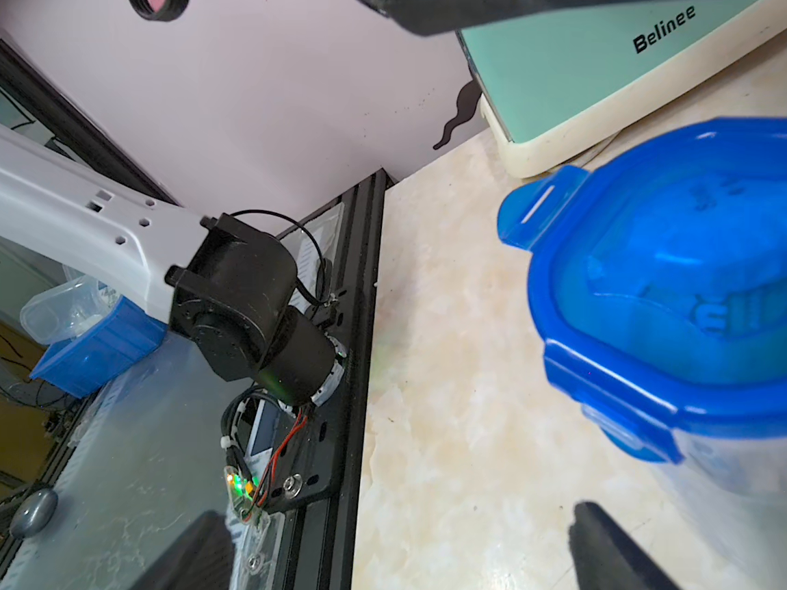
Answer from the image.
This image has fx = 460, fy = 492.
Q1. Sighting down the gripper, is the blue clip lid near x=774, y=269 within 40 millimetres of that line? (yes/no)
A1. No

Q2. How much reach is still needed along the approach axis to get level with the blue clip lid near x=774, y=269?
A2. Approx. 25 millimetres.

